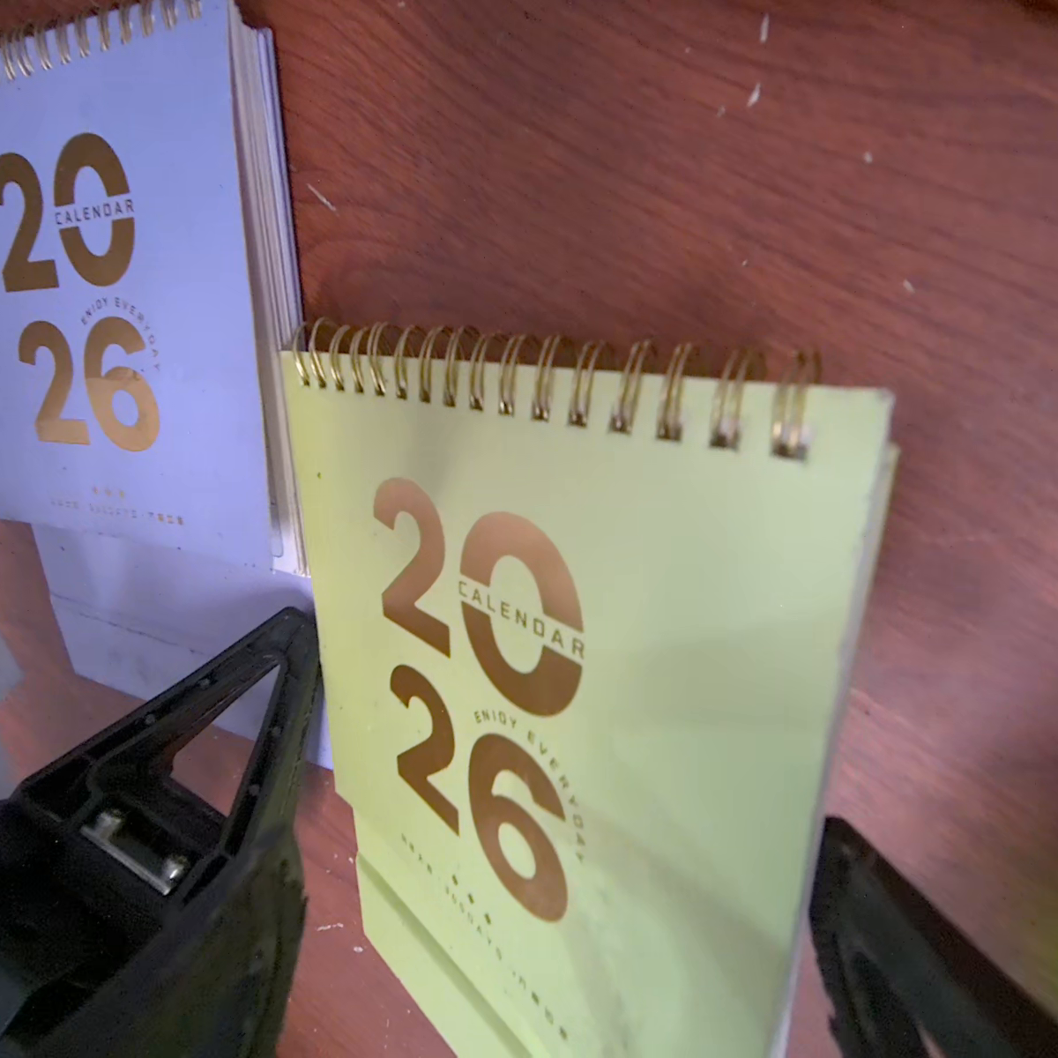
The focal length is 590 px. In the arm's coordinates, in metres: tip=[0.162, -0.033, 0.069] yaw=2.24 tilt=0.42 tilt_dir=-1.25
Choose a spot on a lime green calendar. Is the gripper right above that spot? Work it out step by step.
Lime green calendar: pixel (595, 531)
Spot straight below the gripper: (598, 788)
Error right in the image: about -0.004 m
Error up in the image: about 0.045 m
Image right, in the arm's axes = (cos(yaw), sin(yaw)) = (cos(2.24), sin(2.24)) = (-0.620, 0.784)
Image up, in the arm's axes = (-sin(yaw), cos(yaw)) = (-0.784, -0.620)
Move = error right * image right + error up * image up = -0.004 * (-0.620, 0.784) + 0.045 * (-0.784, -0.620) = (-0.033, -0.031) m
Goal = tip + move = (0.162, -0.033) + (-0.033, -0.031) = (0.129, -0.064) m
Length of the move = sqrt((-0.033)^2 + (-0.031)^2) = 0.045 m
Lined up (within 0.02 m)? 0.045 >= 0.02, so no
